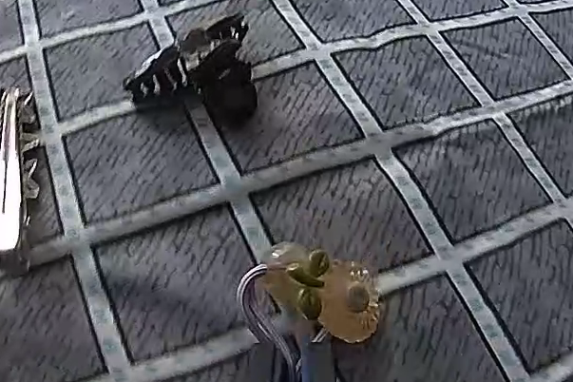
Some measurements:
If this photo were rotated 90 degrees clockwise, would the silver crystal hairpin be above or below the beige flower charm? -> Above
Which direction, left or right, must x grow across the image so that the silver crystal hairpin gets a larger x than the beige flower charm? -> Left
